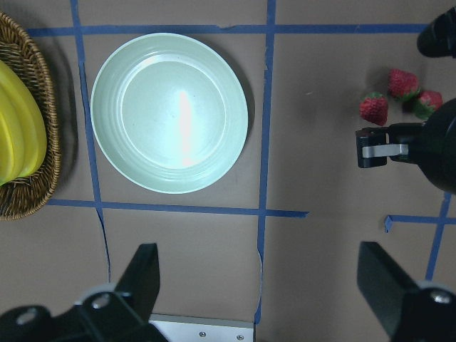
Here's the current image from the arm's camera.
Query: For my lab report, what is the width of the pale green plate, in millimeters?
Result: 197 millimeters
